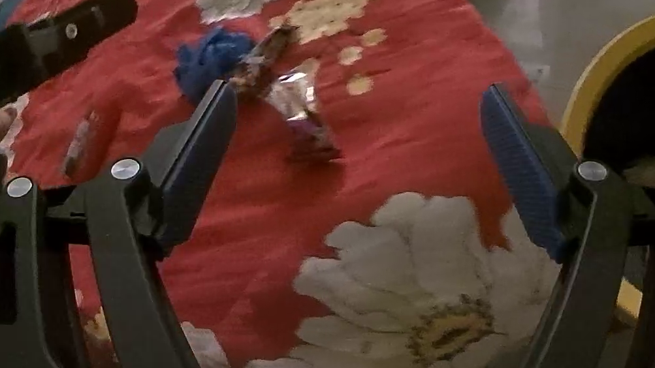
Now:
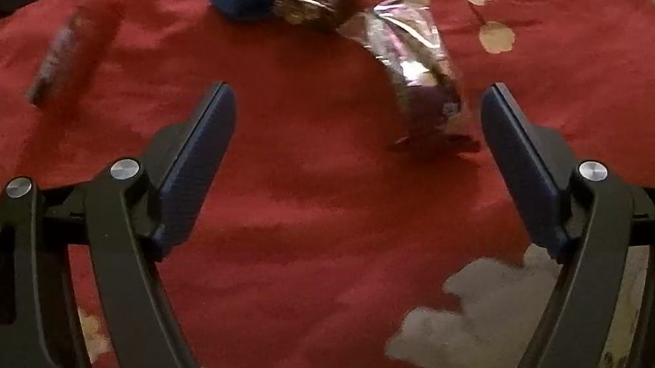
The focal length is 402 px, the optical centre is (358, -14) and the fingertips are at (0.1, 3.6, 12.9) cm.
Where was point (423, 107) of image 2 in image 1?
[302, 134]
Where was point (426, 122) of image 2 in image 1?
[306, 143]
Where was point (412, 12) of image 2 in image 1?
[300, 77]
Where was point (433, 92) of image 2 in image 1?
[305, 123]
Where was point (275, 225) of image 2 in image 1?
[223, 222]
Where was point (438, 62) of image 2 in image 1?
[308, 105]
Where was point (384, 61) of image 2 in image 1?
[281, 110]
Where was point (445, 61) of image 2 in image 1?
[313, 103]
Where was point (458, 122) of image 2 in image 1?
[324, 140]
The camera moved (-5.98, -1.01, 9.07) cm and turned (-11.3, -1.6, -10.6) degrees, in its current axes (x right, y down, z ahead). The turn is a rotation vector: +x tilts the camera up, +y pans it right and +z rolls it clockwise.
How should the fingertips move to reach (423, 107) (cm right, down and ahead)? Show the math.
Same point in image 1: (302, 134)
Lens distortion: too large to triangulate
Depth ≈ 13.2 cm
Right of the camera = (x - centre x) * depth / focal length = (423 - 358) * 13.2 / 402 = 2.1 cm
Down from the camera = (y - centre y) * depth / focal length = (107 - (-14)) * 13.2 / 402 = 4.0 cm
Offset = (right, down, depth) - fingertips = (2.1, 4.0, 13.2) - (0.1, 3.6, 12.9) = (2.0, 0.4, 0.3) cm
Between the fingers? maybe
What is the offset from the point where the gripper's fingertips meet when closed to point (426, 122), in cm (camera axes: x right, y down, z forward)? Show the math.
Same point in image 1: (306, 143)
Lens distortion: too large to triangulate
Depth ≈ 13.2 cm
Right of the camera ≈ 2.4 cm
Down from the camera ≈ 4.7 cm
Offset = (right, down, depth) - fingertips = (2.4, 4.7, 13.2) - (0.1, 3.6, 12.9) = (2.3, 1.1, 0.3) cm
Between the fingers? maybe
